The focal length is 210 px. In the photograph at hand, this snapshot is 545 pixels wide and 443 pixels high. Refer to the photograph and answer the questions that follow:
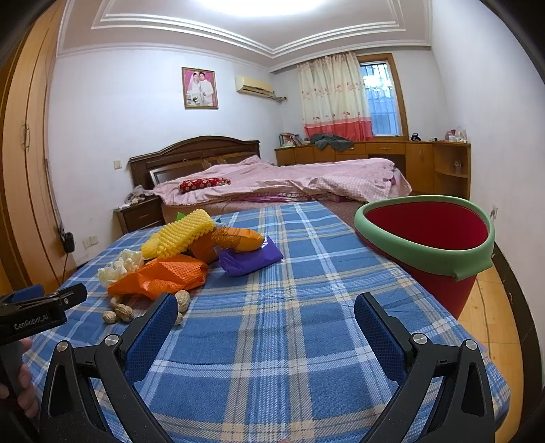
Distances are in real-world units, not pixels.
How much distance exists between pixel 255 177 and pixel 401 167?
7.143ft

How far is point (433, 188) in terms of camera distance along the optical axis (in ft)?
6.812

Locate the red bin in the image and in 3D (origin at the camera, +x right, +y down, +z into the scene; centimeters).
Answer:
(439, 239), at (34.5, 1.1, 31.9)

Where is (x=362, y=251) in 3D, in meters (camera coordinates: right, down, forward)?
(0.119, 0.023, 0.248)

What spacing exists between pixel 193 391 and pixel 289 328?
87 millimetres

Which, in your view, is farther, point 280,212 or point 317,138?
point 317,138

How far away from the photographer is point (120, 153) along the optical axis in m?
1.683

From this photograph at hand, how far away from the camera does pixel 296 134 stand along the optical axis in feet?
12.074

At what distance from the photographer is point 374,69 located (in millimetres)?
2404

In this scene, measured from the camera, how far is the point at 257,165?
269.6 cm

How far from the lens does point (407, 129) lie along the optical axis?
8.117ft

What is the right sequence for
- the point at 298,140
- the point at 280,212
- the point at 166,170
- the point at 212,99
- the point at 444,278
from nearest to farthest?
the point at 444,278, the point at 280,212, the point at 166,170, the point at 212,99, the point at 298,140

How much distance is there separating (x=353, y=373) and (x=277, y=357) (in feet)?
0.173

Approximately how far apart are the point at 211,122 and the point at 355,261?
2.917 meters

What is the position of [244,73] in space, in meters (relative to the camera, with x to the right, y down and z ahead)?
(-0.405, -2.724, 2.803)

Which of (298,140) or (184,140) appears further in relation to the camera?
(298,140)

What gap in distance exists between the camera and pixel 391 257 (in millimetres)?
218

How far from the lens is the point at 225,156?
2725 mm
